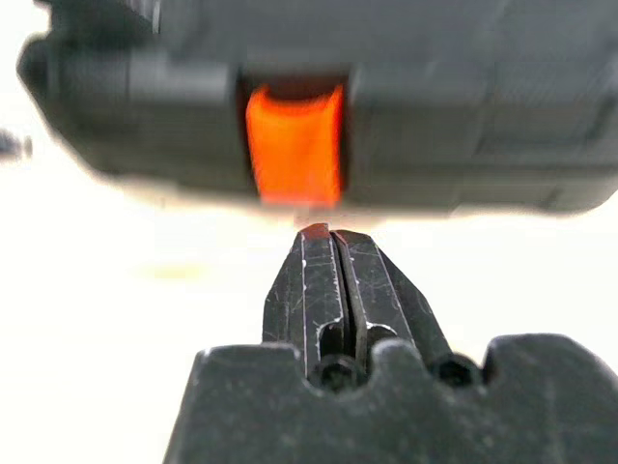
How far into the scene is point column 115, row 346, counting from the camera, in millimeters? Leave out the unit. 132
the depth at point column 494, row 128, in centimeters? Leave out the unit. 11.1
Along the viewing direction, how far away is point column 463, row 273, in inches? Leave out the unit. 5.1
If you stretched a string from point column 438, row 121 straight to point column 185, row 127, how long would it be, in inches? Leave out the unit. 3.2
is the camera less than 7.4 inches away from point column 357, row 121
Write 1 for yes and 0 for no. 1
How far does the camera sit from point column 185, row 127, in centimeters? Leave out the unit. 13.0
